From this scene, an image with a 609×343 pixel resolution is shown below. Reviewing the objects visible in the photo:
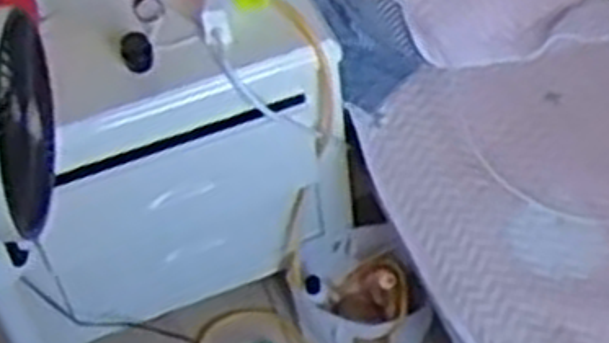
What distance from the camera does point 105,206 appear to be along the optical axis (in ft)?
4.89

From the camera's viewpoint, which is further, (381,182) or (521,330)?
(381,182)

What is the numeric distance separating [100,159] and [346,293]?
0.46 m

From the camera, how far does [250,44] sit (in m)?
1.43

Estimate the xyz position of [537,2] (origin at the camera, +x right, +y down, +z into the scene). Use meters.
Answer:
(0.313, -0.227, 1.545)

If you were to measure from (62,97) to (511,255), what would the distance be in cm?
57.1

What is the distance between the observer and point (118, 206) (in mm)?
1497

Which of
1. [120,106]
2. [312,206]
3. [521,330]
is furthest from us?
[312,206]

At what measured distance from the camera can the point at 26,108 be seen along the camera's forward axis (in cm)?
117.5

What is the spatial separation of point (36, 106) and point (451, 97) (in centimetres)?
52.5

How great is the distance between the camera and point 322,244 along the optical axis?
166.1cm

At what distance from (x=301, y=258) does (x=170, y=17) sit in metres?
0.41

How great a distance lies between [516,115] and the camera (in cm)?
143.3

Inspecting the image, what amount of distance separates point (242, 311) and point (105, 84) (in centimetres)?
44.1

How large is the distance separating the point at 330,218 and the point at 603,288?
457mm

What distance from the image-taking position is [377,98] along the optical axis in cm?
149.7

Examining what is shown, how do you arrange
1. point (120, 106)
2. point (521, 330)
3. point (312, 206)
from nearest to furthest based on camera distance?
point (521, 330) → point (120, 106) → point (312, 206)

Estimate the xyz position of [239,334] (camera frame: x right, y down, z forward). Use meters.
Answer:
(-0.095, 0.238, 1.728)

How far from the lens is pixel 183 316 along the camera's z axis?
168.7 cm

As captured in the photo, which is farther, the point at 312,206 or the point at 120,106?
the point at 312,206

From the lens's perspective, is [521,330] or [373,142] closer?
[521,330]

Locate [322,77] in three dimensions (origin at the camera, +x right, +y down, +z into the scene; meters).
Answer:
(0.022, -0.116, 1.449)

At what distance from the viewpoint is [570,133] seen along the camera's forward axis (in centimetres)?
141.3
